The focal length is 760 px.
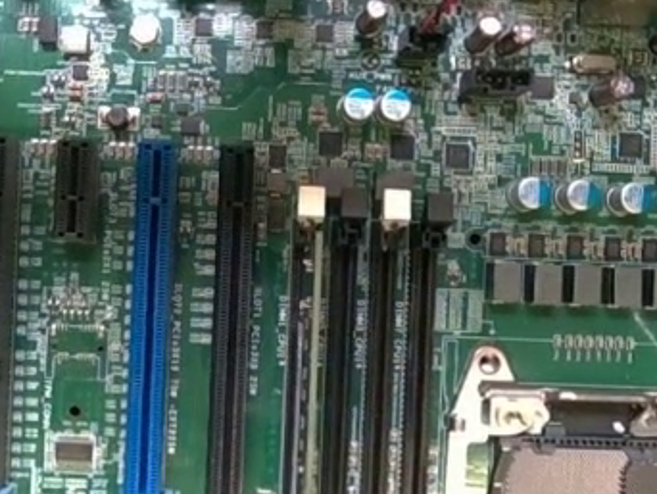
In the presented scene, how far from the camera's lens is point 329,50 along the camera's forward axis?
0.200m

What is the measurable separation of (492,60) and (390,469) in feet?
0.362

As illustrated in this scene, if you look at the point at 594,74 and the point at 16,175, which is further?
the point at 594,74

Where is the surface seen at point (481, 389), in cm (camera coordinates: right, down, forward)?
(3.9, 3.7, 20.2)

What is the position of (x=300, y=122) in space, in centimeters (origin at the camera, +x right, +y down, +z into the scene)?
(-0.8, -3.3, 19.9)

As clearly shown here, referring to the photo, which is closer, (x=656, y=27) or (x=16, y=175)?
(x=16, y=175)

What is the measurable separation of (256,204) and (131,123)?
39mm

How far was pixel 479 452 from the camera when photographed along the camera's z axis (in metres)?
0.202

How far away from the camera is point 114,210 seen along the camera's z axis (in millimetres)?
193

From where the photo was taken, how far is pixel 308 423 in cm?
19.7

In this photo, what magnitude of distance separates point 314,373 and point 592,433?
75mm

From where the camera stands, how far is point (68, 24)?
0.192 metres

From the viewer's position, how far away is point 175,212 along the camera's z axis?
19.3 centimetres

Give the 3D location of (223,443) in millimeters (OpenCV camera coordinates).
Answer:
(-27, 50, 193)

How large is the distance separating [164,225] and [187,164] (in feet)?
0.062

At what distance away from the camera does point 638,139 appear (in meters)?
0.208

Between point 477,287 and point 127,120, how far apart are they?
102mm

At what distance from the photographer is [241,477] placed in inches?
7.63

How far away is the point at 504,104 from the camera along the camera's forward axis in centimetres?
20.5
